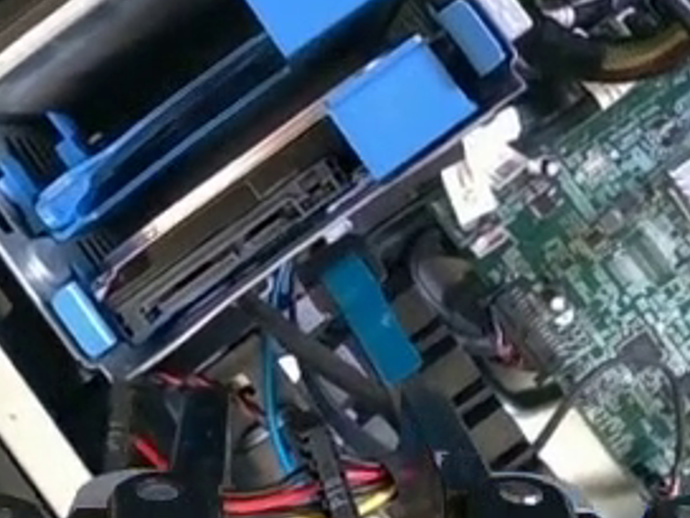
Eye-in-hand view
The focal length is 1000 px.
Input: what depth is the disk at (234, 217) at
(in inches) Tell me briefly.
Output: Estimated at 8.8 in.
Input: What depth would a depth sensor at the camera report for the spot at (102, 196)? (in inches) Tell me briefly.
Output: Around 10.3 in.
Input: how far away is the spot at (140, 140) from the camera in this shot
(in inches) Answer in a sentence.
Output: The camera is 9.8 in from the spot at (140, 140).
